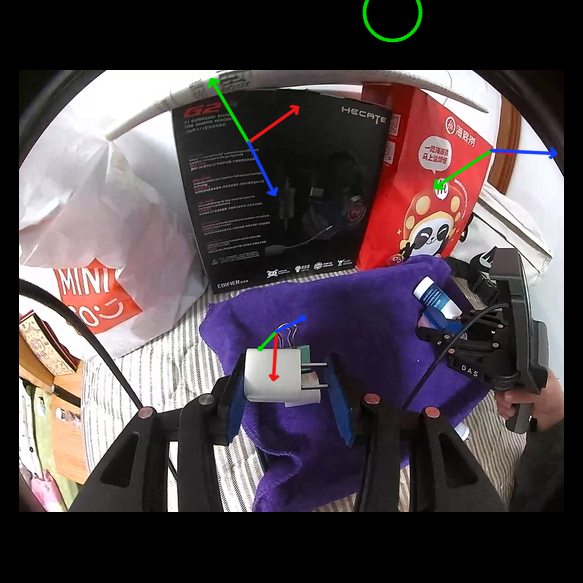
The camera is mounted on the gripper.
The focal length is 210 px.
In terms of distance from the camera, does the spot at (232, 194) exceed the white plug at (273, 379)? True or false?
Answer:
true
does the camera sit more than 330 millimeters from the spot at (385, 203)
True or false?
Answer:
false
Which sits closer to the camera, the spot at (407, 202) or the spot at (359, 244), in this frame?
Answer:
spot at (407, 202)
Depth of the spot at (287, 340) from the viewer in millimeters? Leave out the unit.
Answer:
223
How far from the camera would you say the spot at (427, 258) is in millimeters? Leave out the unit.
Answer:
266
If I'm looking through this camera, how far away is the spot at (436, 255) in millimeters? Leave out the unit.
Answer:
302
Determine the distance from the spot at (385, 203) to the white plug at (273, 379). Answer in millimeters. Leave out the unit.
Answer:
227
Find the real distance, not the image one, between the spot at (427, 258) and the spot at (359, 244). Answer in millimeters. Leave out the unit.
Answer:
119
